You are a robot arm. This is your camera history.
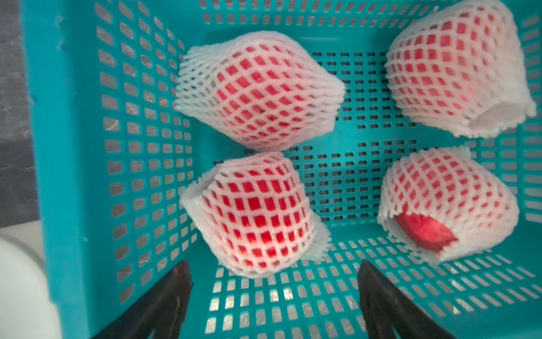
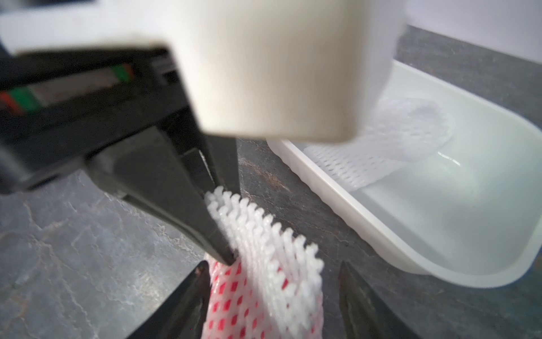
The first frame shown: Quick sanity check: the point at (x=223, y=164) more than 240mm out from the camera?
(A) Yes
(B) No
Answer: (B)
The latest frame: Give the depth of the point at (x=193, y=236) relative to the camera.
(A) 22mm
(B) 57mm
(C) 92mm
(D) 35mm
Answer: (C)
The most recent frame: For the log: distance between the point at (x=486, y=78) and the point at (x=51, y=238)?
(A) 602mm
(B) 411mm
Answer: (A)
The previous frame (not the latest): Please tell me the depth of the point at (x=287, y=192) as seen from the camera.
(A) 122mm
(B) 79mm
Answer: (A)
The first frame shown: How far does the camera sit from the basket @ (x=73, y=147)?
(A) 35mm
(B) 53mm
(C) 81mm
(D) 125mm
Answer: (C)
